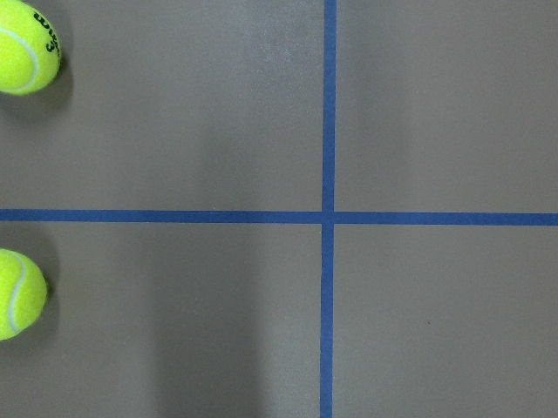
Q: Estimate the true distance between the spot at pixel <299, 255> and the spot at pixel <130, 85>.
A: Approx. 20.1 cm.
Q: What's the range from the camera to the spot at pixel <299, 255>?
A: Approx. 33.2 cm.
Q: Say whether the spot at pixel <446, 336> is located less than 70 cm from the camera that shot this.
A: Yes.
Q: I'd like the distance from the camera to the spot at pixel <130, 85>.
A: Approx. 33.8 cm.
